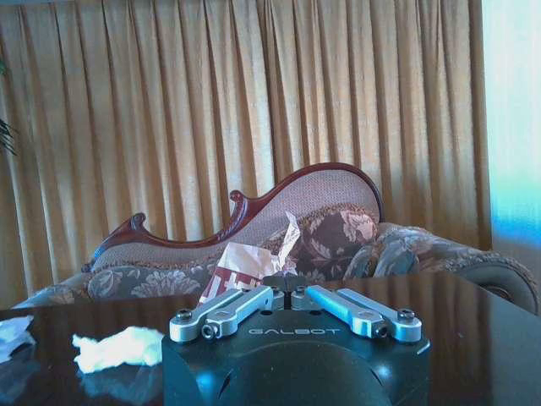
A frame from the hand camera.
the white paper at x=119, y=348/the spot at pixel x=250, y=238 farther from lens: The spot at pixel x=250, y=238
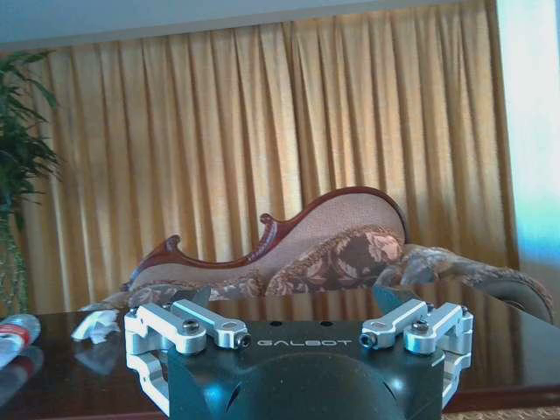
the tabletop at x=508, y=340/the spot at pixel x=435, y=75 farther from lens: The spot at pixel x=435, y=75
